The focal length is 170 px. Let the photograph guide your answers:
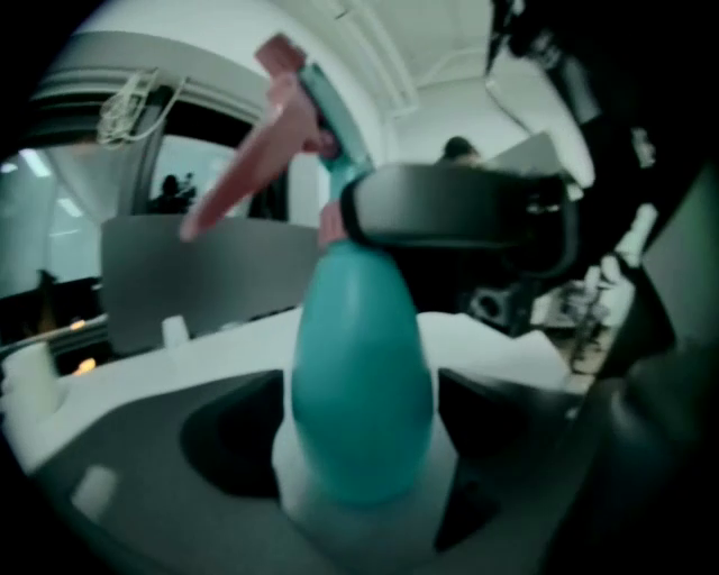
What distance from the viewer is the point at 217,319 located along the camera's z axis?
0.980 ft

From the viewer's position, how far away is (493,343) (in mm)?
216

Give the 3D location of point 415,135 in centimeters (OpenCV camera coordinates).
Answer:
(65.2, -188.0, 158.2)

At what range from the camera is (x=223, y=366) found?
0.579 ft

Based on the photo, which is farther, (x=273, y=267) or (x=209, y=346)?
(x=273, y=267)

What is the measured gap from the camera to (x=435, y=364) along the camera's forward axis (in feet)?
0.609

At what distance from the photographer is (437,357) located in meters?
0.200

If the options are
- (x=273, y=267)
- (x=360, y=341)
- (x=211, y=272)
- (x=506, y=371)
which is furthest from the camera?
(x=273, y=267)

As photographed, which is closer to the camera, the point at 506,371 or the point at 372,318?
the point at 372,318

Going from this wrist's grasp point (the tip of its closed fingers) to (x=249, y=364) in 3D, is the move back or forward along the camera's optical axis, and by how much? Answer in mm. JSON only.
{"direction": "forward", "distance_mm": 79}

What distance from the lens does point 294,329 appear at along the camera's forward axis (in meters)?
0.311

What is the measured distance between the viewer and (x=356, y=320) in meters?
0.066

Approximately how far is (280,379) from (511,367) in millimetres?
242

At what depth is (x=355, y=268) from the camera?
0.233ft

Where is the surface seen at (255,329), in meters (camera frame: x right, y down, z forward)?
(-0.216, 0.083, 0.308)

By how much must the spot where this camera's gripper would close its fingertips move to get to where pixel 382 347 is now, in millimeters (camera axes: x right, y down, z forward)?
(0, -30, -45)

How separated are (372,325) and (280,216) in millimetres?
1047

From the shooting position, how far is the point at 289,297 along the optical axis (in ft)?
1.519

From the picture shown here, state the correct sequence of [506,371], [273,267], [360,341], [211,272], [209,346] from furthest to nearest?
1. [273,267]
2. [211,272]
3. [209,346]
4. [506,371]
5. [360,341]

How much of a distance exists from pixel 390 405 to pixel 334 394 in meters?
0.019

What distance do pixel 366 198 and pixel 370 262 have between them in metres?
0.026

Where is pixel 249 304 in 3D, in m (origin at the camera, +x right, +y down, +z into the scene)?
(-0.270, 0.038, 0.365)

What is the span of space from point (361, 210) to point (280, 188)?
108.9 centimetres

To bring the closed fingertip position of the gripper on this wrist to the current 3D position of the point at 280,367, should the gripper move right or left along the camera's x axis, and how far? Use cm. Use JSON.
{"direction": "left", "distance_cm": 10.9}

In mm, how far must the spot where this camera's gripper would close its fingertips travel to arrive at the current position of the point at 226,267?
375

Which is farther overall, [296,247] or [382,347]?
[296,247]
